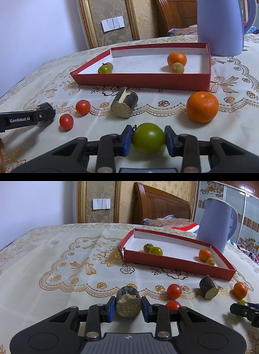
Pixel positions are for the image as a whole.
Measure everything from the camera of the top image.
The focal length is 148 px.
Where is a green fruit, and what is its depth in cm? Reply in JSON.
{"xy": [149, 138], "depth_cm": 11.9}
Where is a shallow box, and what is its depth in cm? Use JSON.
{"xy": [140, 81], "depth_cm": 27.6}
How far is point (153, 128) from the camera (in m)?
0.126
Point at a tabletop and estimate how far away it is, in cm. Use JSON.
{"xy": [251, 125], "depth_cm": 15.7}
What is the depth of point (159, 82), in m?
0.263
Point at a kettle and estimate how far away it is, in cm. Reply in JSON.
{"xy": [219, 19], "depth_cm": 33.4}
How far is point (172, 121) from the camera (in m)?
0.199
